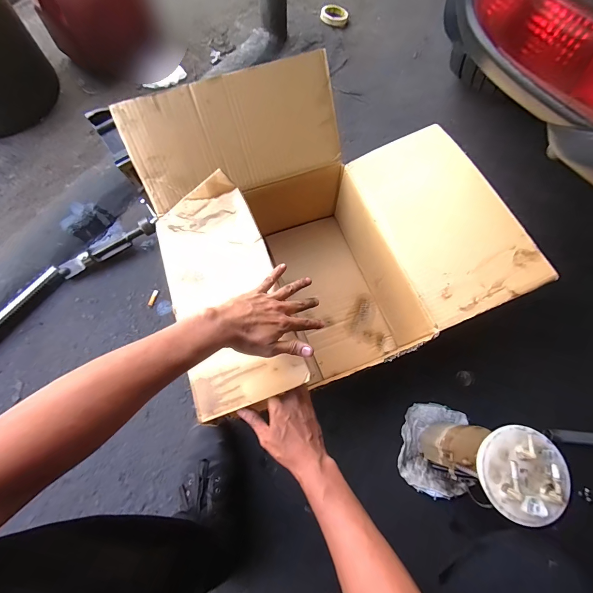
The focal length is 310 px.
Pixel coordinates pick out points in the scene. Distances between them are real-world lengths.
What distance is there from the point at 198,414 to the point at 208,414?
2.0cm

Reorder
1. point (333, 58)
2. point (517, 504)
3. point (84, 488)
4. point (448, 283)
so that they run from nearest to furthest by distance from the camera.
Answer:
point (517, 504) → point (448, 283) → point (84, 488) → point (333, 58)

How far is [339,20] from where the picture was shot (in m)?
1.156

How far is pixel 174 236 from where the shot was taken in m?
0.613

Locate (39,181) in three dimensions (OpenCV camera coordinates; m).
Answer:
(-0.766, -0.343, 0.929)

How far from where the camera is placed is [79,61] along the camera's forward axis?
1017 millimetres

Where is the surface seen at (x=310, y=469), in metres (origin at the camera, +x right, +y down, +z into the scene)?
(0.019, 0.241, 0.434)

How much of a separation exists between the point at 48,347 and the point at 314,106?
0.836 m

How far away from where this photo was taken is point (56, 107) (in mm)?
1043

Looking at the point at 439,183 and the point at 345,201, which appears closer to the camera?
the point at 439,183

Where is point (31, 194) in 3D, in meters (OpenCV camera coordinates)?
(-0.778, -0.301, 0.914)

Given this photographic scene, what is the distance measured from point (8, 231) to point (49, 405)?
0.879m

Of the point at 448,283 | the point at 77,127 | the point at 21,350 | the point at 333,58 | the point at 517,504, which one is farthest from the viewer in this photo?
the point at 333,58

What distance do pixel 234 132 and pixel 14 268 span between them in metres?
0.682

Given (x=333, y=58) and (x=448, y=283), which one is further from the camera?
(x=333, y=58)

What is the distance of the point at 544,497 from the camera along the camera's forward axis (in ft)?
1.469

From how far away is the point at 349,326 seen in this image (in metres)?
0.771

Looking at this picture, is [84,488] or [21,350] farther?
[21,350]

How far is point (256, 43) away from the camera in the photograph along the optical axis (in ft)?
3.434

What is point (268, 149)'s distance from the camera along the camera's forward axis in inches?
25.03

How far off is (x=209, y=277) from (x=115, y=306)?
0.393m

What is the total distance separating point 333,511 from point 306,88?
0.694m

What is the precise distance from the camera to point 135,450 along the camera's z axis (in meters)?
0.692
